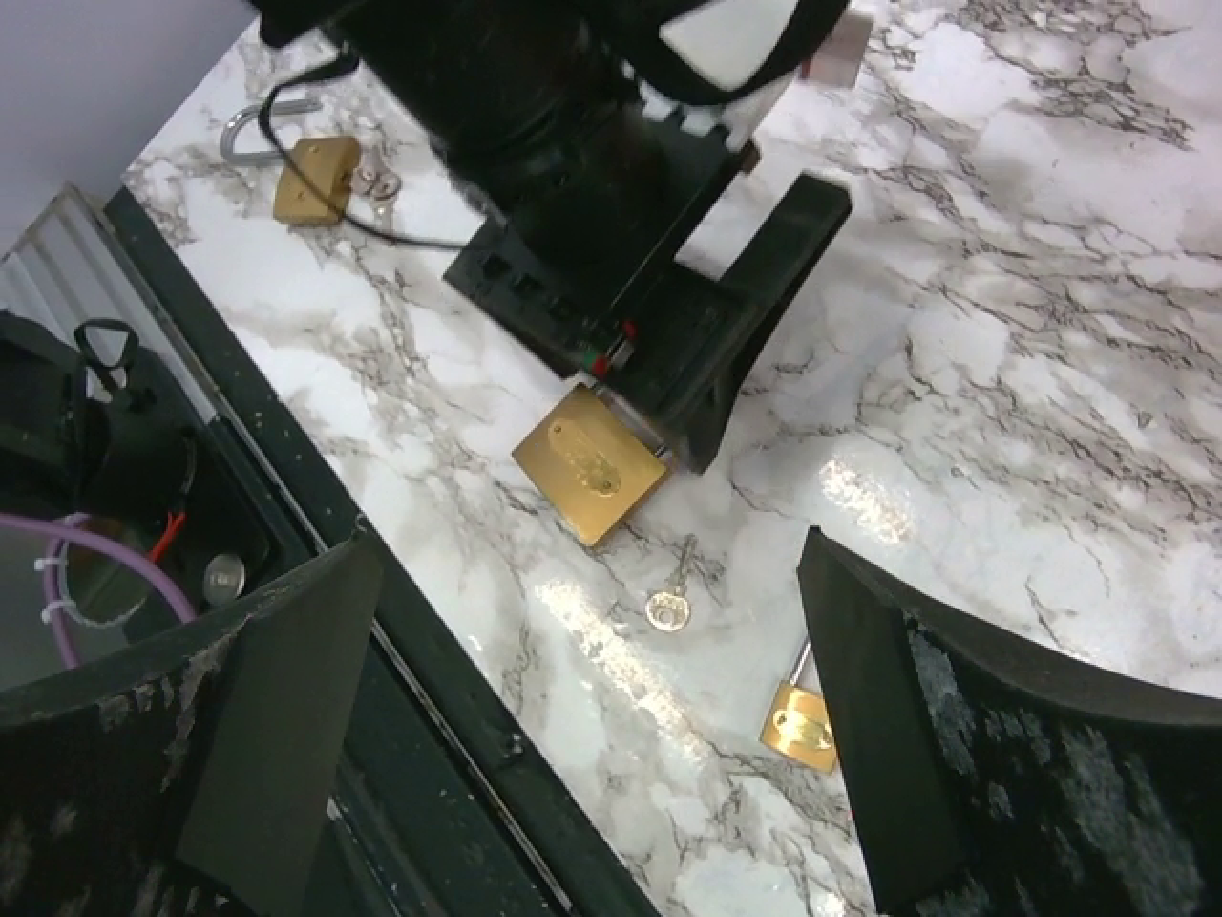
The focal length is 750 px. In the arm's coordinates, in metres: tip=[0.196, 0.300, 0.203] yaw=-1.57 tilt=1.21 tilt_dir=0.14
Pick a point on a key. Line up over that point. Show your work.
Key: at (669, 610)
Spot straight below the gripper: (753, 637)
Error right in the picture ~ -0.036 m
Error up in the picture ~ 0.013 m
Picture right, in the arm's axes = (cos(yaw), sin(yaw)) = (cos(-1.57), sin(-1.57)) = (0.001, -1.000)
Picture up, in the arm's axes = (-sin(yaw), cos(yaw)) = (1.000, 0.001)
Move = error right * picture right + error up * picture up = -0.036 * (0.001, -1.000) + 0.013 * (1.000, 0.001) = (0.013, 0.036) m
New position = tip + move = (0.196, 0.300) + (0.013, 0.036) = (0.209, 0.336) m
Length of the move = sqrt(0.013**2 + 0.036**2) = 0.038 m
Already lined up (within 0.02 m)? 0.038 >= 0.02, so no
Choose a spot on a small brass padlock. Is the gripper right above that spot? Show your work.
Small brass padlock: at (329, 161)
Spot straight below the gripper: (753, 637)
Error right in the picture ~ -0.237 m
Error up in the picture ~ 0.294 m
Picture right, in the arm's axes = (cos(yaw), sin(yaw)) = (cos(-1.57), sin(-1.57)) = (0.001, -1.000)
Picture up, in the arm's axes = (-sin(yaw), cos(yaw)) = (1.000, 0.001)
Move = error right * picture right + error up * picture up = -0.237 * (0.001, -1.000) + 0.294 * (1.000, 0.001) = (0.294, 0.237) m
New position = tip + move = (0.196, 0.300) + (0.294, 0.237) = (0.490, 0.537) m
Length of the move = sqrt(0.294**2 + 0.237**2) = 0.378 m
Lined up (within 0.02 m)? 0.378 >= 0.02, so no
